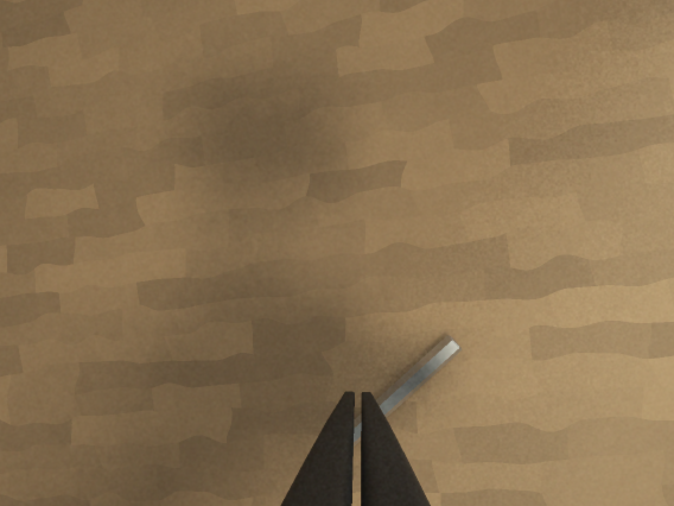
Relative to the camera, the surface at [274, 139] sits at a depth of 7.1 inches.
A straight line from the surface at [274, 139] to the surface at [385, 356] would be 4.1 inches long.
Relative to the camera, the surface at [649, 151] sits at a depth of 5.8 inches.
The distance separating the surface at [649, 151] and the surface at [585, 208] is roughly 1.2 inches.
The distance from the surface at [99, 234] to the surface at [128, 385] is 2.8 inches.
